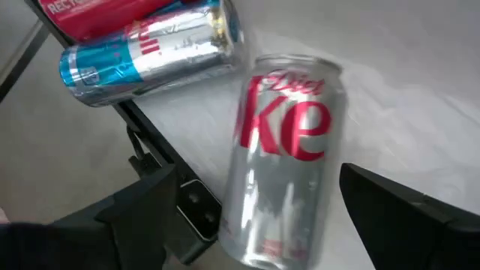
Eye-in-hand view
If the photo were read like a map with north at the top, which of the silver Diet Coke can at [289, 157] or the blue-and-silver can at [150, 49] would be further north?
The blue-and-silver can
After a left-right flip of the image, is the red can at [105, 15] to the left or right of the silver Diet Coke can at [289, 157]?
Right
Working right-to-left across the frame, which of the silver Diet Coke can at [289, 157] and the blue-and-silver can at [150, 49] gets handled last, the blue-and-silver can at [150, 49] or the silver Diet Coke can at [289, 157]?
The blue-and-silver can
If this photo were flipped upside down, would the silver Diet Coke can at [289, 157] appear above the red can at [105, 15]?
Yes
